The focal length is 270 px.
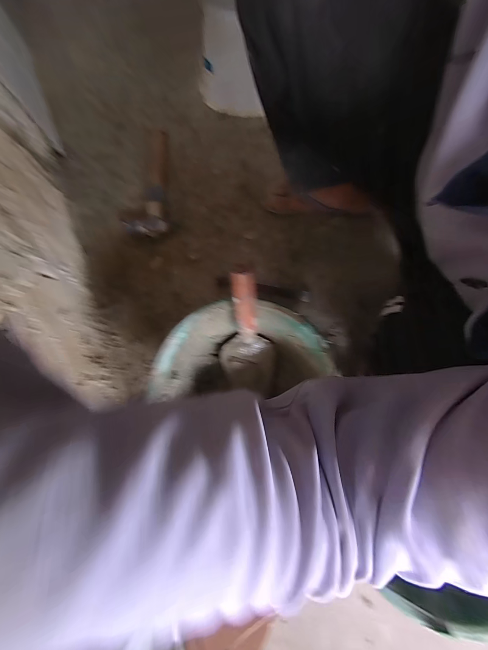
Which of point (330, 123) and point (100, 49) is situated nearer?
point (330, 123)

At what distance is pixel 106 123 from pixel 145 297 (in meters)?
0.487

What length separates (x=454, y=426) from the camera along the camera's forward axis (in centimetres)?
12.2

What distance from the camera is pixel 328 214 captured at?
63.2 centimetres

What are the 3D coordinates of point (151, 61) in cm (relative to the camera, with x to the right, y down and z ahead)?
(-25.7, -73.1, 75.8)

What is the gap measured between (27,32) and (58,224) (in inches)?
27.01

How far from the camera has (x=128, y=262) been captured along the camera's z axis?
1.996 feet

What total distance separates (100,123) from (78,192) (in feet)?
0.663

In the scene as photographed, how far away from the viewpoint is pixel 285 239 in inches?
24.89

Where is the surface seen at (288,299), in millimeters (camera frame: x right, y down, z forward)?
(94, -54, 585)

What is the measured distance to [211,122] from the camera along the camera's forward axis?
707 mm

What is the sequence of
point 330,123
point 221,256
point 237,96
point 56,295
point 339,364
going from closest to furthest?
point 330,123, point 56,295, point 339,364, point 221,256, point 237,96

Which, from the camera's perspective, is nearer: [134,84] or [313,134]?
[313,134]

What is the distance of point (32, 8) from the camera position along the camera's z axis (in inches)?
31.69

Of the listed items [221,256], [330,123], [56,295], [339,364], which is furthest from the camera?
[221,256]

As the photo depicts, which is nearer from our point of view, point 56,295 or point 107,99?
point 56,295

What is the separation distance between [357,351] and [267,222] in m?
0.352

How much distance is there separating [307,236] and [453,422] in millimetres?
570

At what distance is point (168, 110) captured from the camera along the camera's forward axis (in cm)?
71.6

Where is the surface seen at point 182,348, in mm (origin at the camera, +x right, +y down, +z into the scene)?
(-95, 36, 427)

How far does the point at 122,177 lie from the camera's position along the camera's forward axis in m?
0.676

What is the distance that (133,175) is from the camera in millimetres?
673

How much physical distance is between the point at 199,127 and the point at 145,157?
0.164 metres
